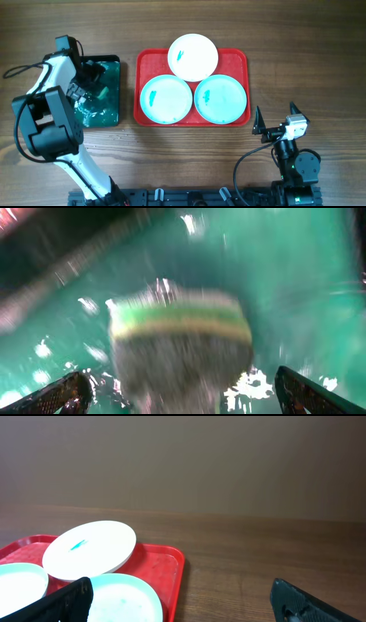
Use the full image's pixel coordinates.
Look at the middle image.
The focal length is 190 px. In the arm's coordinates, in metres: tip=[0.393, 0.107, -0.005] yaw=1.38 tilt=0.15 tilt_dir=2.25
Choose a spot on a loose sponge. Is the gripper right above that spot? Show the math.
Loose sponge: at (180, 339)
Spot straight below the gripper: (180, 370)
Error right in the image ~ -0.001 m
Error up in the image ~ 0.019 m
Image right, in the arm's axes = (cos(yaw), sin(yaw)) = (cos(1.38), sin(1.38)) = (0.190, 0.982)
Image up, in the arm's axes = (-sin(yaw), cos(yaw)) = (-0.982, 0.190)
Move = error right * image right + error up * image up = -0.001 * (0.190, 0.982) + 0.019 * (-0.982, 0.190) = (-0.019, 0.003) m
New position = tip + move = (0.393, 0.107) + (-0.019, 0.003) = (0.374, 0.110) m
Length of the move = sqrt((-0.019)**2 + 0.003**2) = 0.019 m
Lined up (within 0.02 m)? 0.019 < 0.02, so yes
